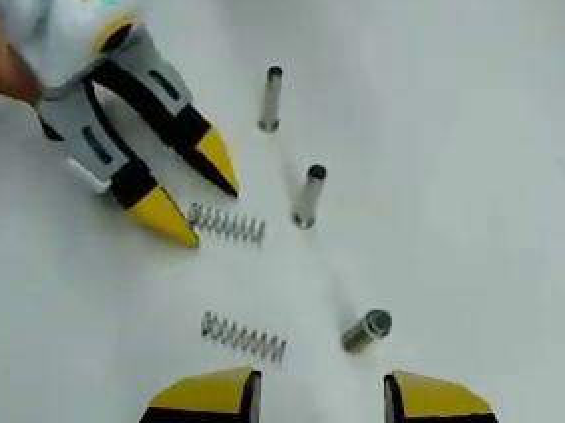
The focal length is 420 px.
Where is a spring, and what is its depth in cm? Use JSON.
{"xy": [263, 344], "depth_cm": 23.9}
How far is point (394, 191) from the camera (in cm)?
31.9
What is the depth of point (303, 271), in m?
0.27
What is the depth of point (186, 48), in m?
0.37
